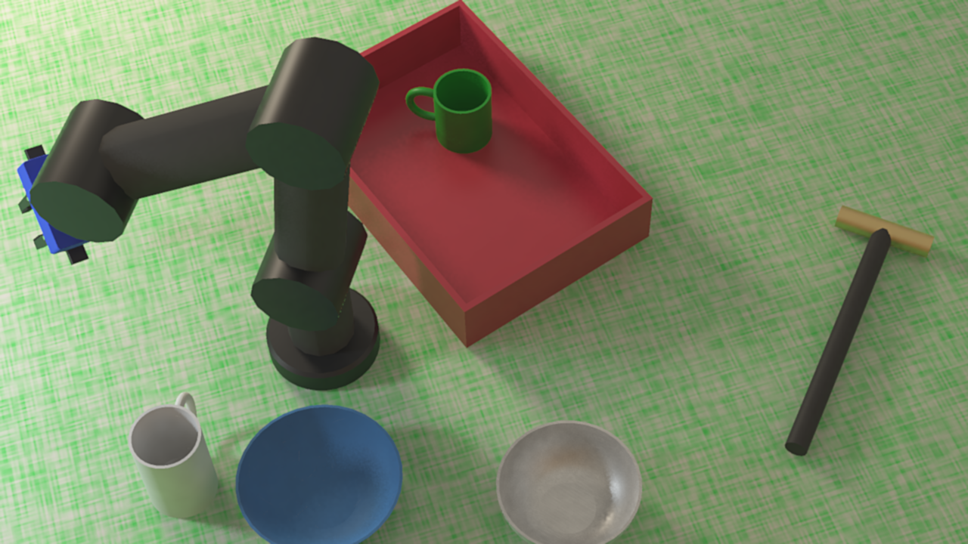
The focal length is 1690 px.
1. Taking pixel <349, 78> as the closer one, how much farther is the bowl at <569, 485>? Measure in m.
0.26 metres
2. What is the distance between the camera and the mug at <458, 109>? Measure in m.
2.07 metres
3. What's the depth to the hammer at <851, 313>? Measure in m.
1.87 metres
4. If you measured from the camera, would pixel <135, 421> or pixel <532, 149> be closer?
Pixel <135, 421>
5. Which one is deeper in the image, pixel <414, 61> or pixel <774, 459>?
Pixel <414, 61>
